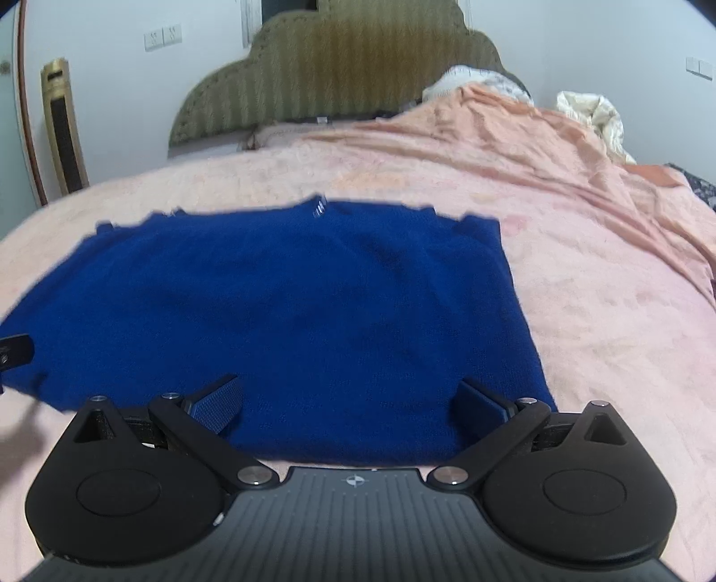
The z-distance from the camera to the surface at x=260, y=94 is 1201 millimeters.
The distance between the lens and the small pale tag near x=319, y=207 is 337 millimeters.
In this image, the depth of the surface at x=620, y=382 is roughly 146 millimeters.
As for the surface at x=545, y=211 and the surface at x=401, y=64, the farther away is the surface at x=401, y=64.
